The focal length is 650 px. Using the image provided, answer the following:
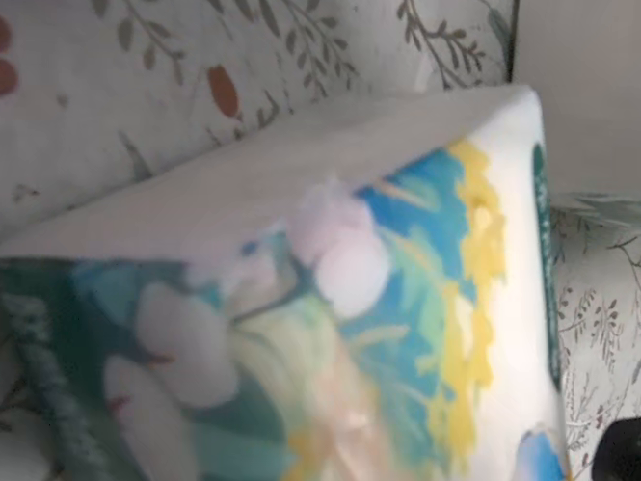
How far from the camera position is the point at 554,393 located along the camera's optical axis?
4.45 inches

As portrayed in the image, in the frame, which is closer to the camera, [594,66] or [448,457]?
[448,457]

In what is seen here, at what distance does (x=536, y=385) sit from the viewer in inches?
4.21

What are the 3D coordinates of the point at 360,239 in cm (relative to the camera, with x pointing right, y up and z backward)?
(0.5, 0.0, -7.6)

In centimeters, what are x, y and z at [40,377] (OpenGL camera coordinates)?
(-4.1, -2.0, -9.9)

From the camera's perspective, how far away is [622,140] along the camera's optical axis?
0.627 feet

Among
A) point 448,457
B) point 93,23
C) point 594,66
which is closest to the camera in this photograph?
point 448,457

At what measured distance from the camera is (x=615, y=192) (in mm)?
192

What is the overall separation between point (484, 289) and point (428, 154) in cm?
2.2

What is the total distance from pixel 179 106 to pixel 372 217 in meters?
0.06

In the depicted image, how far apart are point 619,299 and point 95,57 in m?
0.30

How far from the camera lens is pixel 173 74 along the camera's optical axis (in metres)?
0.12

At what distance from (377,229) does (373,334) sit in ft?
0.04

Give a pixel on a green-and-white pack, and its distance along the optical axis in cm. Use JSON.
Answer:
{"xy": [613, 46], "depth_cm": 19.6}

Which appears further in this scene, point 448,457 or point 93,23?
point 93,23

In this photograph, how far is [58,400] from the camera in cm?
9.7

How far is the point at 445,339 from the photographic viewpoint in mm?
89

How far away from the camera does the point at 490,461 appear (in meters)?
0.10
